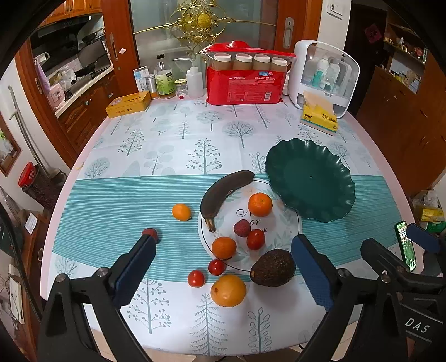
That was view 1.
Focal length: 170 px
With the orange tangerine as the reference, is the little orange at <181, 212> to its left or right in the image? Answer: Left.
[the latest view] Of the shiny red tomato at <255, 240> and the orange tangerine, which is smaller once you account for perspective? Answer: The shiny red tomato.
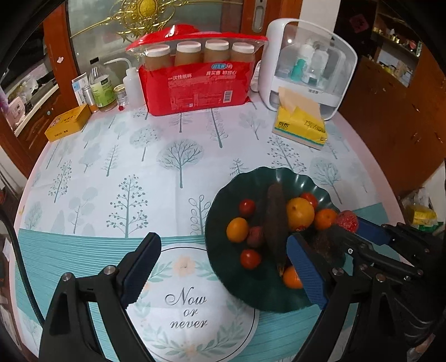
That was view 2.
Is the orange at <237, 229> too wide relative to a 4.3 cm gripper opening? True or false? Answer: False.
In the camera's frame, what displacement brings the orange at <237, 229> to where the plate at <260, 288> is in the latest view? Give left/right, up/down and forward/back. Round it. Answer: Right: 3 cm / down: 8 cm / back: 2 cm.
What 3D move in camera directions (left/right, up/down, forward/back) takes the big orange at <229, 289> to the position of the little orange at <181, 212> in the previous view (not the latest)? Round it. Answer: Left: 8 cm / up: 10 cm / forward: 9 cm.
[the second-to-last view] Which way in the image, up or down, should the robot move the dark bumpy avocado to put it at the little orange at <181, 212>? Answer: Up.
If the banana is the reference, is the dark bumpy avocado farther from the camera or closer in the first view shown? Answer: Closer.
